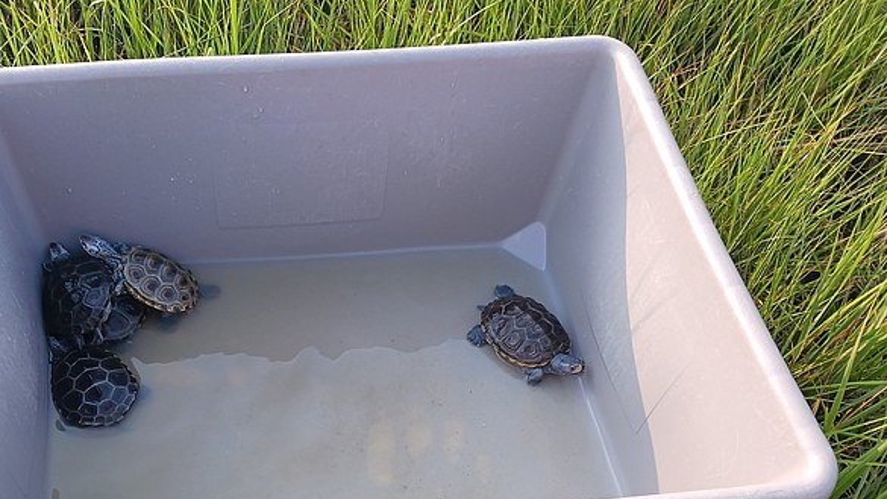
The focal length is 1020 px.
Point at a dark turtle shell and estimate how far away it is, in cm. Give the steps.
Location: (76, 293)
Endpoints: (76, 255), (76, 335)
Size in pixels = 335 - 255 = 80 px
True size: about 7.5 cm
Distance = focal length * true size / size in pixels = 1020 * 7.5 / 80 = 95.6 cm
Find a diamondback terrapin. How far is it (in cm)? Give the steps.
Location: (146, 275)
Endpoints: (81, 238), (196, 302)
Size in pixels = sqrt((196 - 81)^2 + (302 - 238)^2) = 132 px
True size: about 12.6 cm
Distance = focal length * true size / size in pixels = 1020 * 12.6 / 132 = 97.4 cm
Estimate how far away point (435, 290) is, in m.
1.061
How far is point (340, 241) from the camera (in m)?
1.055
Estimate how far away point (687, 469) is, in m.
0.839
